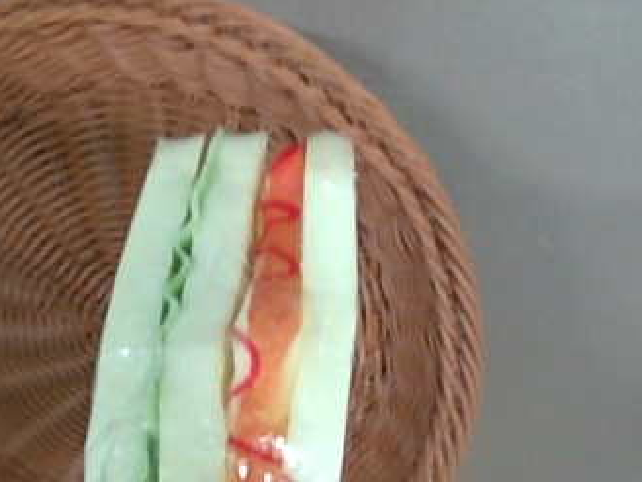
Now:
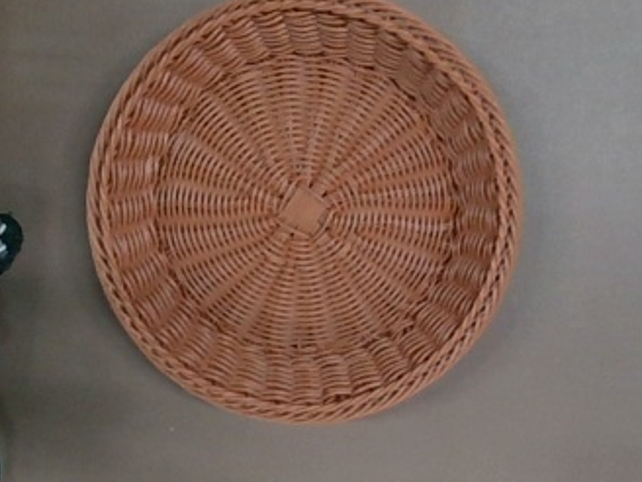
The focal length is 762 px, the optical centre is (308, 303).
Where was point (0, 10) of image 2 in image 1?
out of view
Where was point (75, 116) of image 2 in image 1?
out of view
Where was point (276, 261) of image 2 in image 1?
hidden
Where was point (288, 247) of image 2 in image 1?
hidden
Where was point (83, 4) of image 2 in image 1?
out of view
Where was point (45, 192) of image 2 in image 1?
out of view
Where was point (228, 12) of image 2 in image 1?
out of view
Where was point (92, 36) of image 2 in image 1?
out of view
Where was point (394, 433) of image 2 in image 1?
out of view
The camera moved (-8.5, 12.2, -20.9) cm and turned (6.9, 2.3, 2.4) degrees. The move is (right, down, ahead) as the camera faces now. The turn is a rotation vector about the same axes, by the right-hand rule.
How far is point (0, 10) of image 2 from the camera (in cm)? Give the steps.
In image 1: out of view, so can't triangulate
Depth ≈ 54.3 cm
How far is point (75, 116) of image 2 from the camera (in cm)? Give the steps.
In image 1: out of view, so can't triangulate
Depth ≈ 55.6 cm
